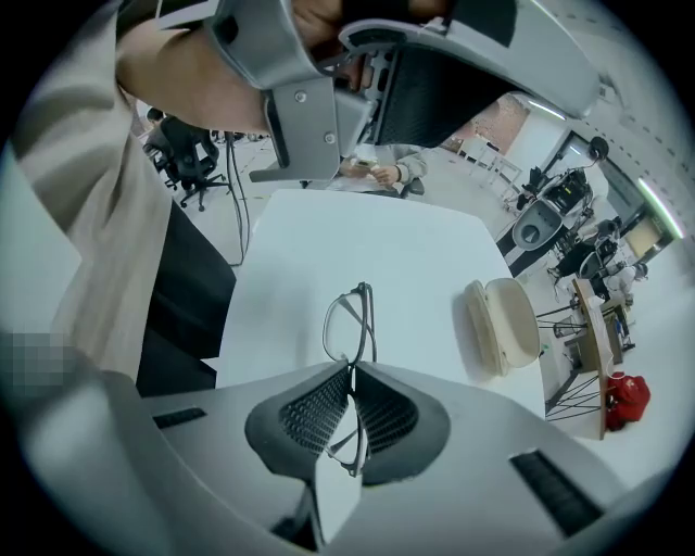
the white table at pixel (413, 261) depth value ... 12 inches.
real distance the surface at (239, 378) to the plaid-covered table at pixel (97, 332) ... Not found.
